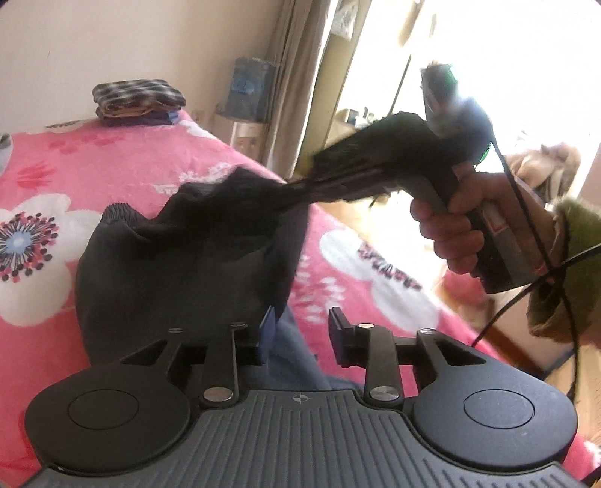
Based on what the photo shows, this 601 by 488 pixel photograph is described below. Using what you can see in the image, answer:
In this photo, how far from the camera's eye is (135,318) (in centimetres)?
16.8

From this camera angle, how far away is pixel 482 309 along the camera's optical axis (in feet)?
3.60

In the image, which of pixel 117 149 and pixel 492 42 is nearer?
pixel 117 149

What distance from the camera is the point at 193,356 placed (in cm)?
8.5

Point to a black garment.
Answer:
(180, 255)

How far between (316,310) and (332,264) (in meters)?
0.08

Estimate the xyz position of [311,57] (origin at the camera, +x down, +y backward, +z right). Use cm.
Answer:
(-105.9, -131.1, 5.9)

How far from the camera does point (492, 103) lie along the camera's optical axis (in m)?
1.85

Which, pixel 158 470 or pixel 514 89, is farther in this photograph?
pixel 514 89

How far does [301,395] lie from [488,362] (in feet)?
0.19

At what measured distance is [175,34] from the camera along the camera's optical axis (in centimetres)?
106.9

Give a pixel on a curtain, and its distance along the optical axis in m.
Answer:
(297, 75), 1.381 m

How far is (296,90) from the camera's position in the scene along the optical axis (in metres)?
1.43

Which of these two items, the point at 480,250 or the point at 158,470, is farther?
the point at 480,250

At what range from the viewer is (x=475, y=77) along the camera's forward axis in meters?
1.80

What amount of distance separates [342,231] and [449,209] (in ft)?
0.82

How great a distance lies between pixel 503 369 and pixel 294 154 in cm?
170.2

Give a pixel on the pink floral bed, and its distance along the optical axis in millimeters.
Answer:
[113, 158], 416 millimeters

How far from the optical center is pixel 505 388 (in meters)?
0.05

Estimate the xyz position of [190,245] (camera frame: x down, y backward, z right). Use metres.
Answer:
(-0.003, -0.237, -0.097)
